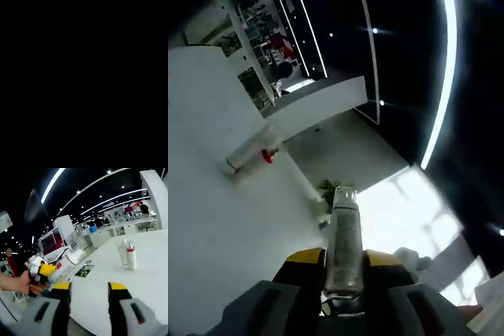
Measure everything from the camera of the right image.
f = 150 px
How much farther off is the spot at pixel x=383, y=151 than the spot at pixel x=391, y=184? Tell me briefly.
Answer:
Roughly 0.40m.
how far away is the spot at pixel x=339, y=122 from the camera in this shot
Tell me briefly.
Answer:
Maybe 3.71m.
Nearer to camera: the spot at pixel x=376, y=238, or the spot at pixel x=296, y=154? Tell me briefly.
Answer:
The nearer one is the spot at pixel x=376, y=238.
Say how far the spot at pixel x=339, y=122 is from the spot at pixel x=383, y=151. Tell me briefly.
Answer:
Somewhere around 1.42m.
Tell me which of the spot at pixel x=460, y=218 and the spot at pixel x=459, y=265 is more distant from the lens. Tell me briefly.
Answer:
Probably the spot at pixel x=460, y=218.
